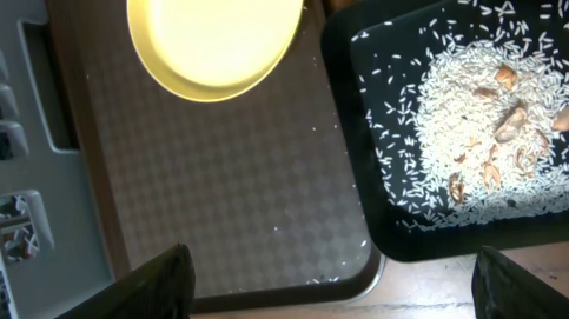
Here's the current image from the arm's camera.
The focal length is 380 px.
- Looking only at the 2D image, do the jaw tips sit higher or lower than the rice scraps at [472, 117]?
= lower
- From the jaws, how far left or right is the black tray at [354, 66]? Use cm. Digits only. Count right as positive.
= 2
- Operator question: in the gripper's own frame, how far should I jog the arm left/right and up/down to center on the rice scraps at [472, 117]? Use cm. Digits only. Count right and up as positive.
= (10, -3)
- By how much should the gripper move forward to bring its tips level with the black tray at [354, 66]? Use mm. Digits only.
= 235
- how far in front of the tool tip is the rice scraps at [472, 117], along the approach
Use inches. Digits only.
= 7
